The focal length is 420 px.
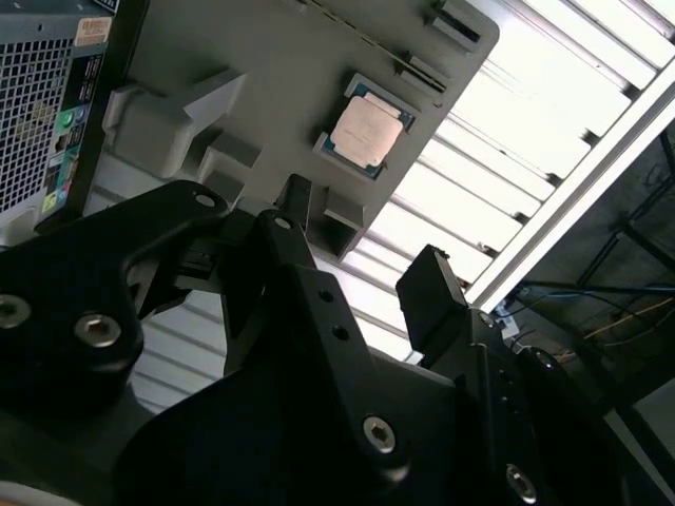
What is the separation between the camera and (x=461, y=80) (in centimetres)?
29.7

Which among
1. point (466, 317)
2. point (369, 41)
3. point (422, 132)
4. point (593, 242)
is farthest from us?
point (593, 242)

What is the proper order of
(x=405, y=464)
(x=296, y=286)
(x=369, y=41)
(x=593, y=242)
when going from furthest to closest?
(x=593, y=242) → (x=369, y=41) → (x=296, y=286) → (x=405, y=464)

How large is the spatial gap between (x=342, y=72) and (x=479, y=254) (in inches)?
7.78

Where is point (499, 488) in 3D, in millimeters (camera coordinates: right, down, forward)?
(25, 36, 63)

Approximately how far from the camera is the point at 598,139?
0.323 metres

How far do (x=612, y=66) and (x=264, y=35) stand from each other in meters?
0.249

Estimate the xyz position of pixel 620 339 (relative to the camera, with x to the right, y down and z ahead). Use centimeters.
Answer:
(100.0, 31.3, 145.0)

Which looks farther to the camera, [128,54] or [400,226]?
[400,226]

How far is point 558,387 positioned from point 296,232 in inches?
2.97

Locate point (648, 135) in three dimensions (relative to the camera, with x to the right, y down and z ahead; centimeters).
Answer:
(24.1, -8.9, 31.9)

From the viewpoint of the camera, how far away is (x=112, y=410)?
0.203 ft

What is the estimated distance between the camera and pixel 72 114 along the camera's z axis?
282 millimetres

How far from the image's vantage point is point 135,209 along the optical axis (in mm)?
89

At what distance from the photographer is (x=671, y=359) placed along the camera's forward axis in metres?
1.150

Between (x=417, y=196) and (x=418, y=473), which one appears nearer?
(x=418, y=473)

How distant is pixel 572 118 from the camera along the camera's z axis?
0.316 meters

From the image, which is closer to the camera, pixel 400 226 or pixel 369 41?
pixel 369 41

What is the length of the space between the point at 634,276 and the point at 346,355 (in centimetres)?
156.5

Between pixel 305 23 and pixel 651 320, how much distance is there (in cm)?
162.2

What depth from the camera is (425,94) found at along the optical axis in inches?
11.90

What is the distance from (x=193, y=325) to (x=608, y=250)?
50.89 inches

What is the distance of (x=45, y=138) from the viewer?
0.265m
